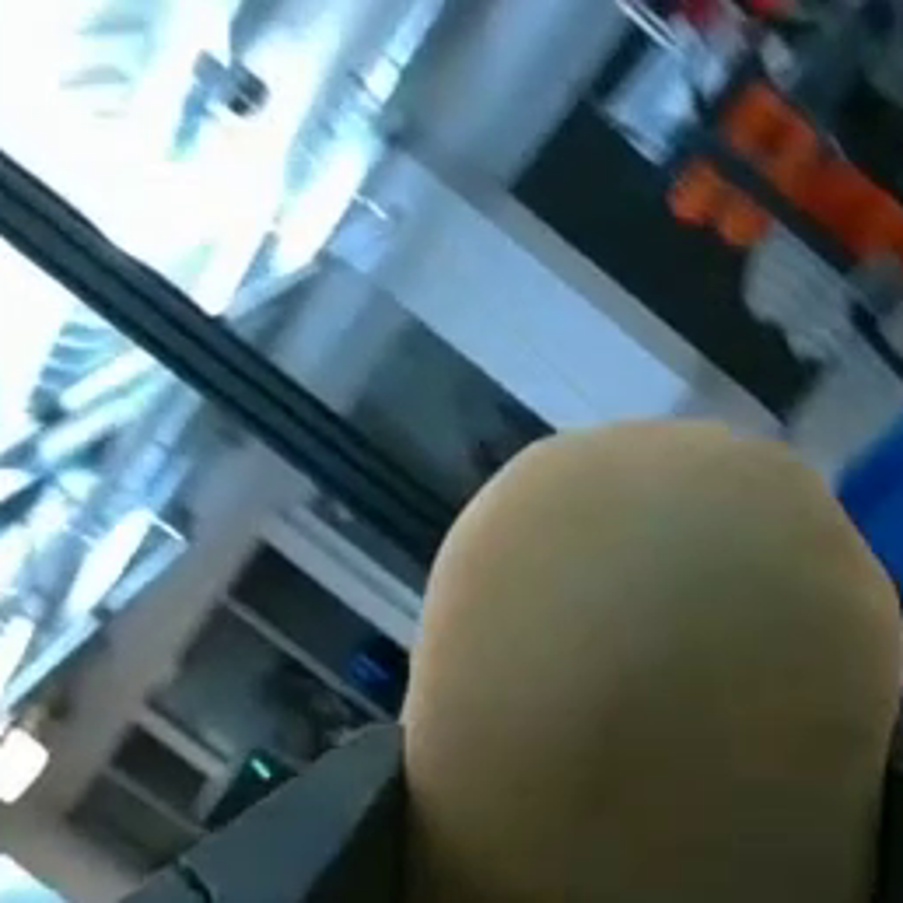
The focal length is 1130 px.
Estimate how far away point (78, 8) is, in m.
4.051
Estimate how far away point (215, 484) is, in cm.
526.8
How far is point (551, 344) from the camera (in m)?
5.222
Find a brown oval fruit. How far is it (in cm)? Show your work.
Location: (659, 652)
Endpoints: (411, 775), (873, 837)
Size in the image = √((873 - 411)² + (837 - 775)²) = 466 px
Physical size ≈ 3.7 cm
Depth = focal length · physical size / size in the image = 1130 · 3.7 / 466 = 9.0 cm
